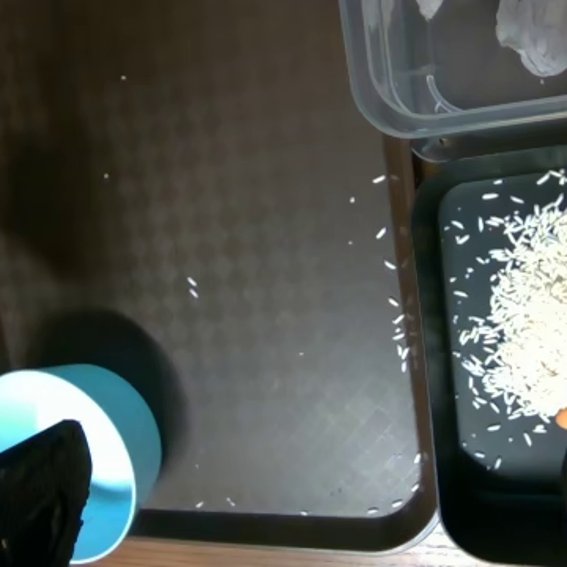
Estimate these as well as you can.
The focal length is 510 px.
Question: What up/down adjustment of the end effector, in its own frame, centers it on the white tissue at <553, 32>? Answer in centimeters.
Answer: The up/down offset of the white tissue at <553, 32> from the tool axis, in the tool frame, is 7.8 centimeters up.

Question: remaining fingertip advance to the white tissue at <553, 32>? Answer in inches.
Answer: Depth-wise, along the approach, the white tissue at <553, 32> lies in front of the fingers by 6.7 inches.

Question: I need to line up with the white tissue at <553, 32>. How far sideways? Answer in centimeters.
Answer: The lateral shift required before the jaws line up with the white tissue at <553, 32> is 9.9 centimeters right.

